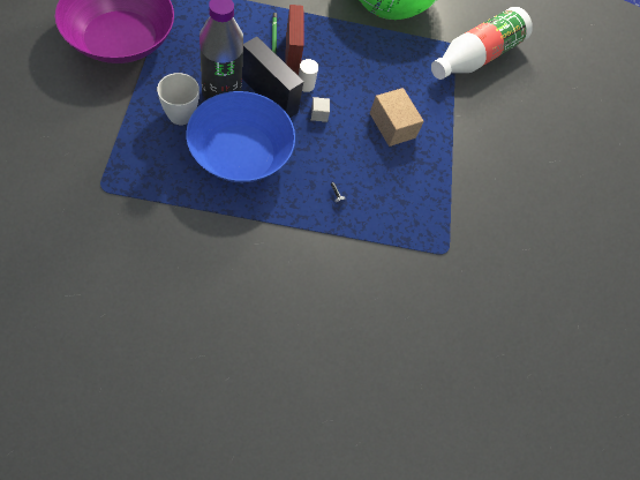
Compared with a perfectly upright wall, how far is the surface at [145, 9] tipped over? about 41°
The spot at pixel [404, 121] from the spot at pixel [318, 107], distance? about 0.123 m
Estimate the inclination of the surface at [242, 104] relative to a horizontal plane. about 62°
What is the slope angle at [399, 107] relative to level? about 0°
